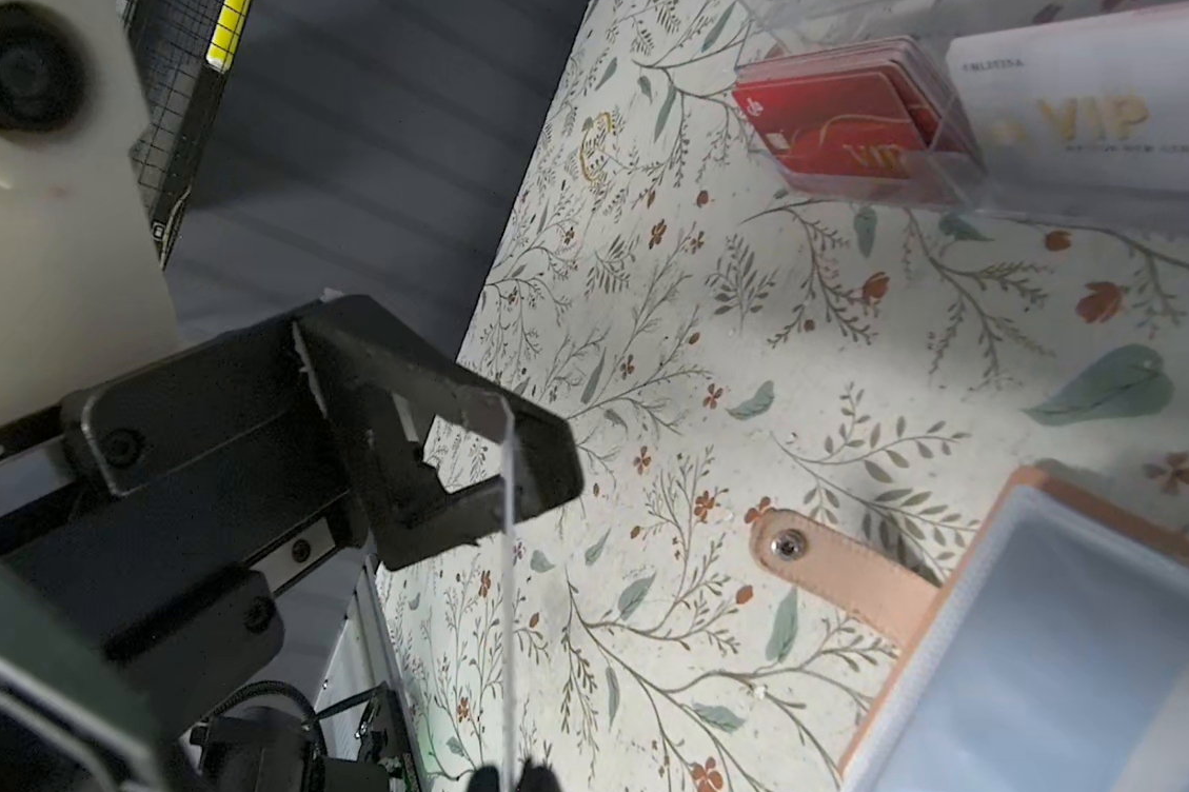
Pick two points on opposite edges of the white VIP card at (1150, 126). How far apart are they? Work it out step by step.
Actual size: about 4.5 cm
Edges: (1145, 11), (1153, 190)
Size in the image = sqrt((1153 - 1145)^2 + (190 - 11)^2) = 179 px
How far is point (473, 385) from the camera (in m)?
0.14
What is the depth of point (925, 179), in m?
0.24
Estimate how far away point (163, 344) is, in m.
0.17
